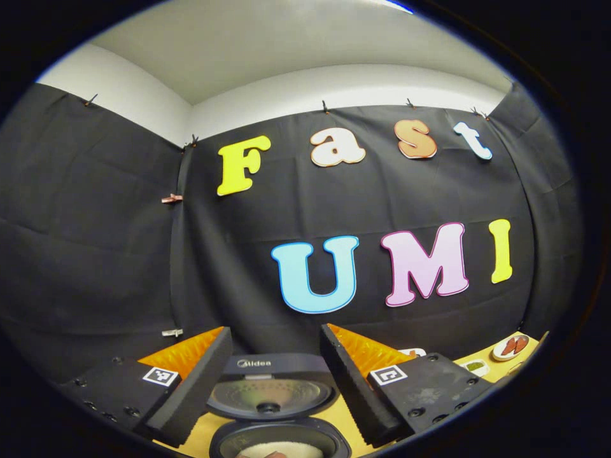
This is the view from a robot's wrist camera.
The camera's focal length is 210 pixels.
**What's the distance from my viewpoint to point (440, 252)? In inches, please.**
Approx. 25.2 inches

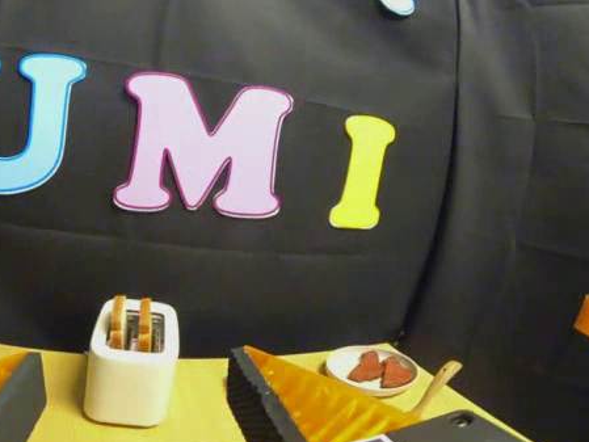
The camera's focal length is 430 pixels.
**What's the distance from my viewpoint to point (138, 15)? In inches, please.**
Approx. 27.7 inches

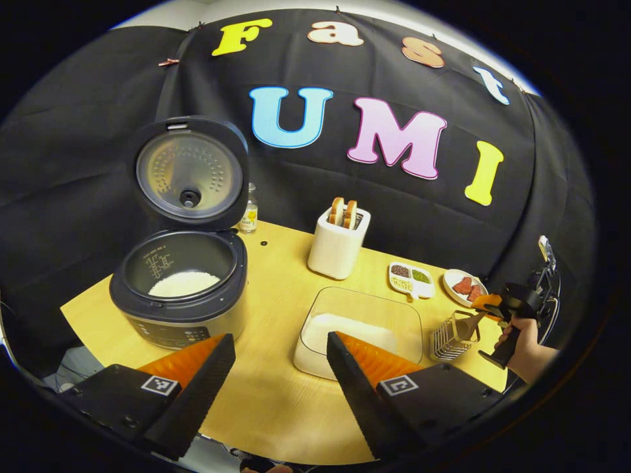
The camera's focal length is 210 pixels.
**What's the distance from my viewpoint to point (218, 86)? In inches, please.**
Approx. 25.9 inches

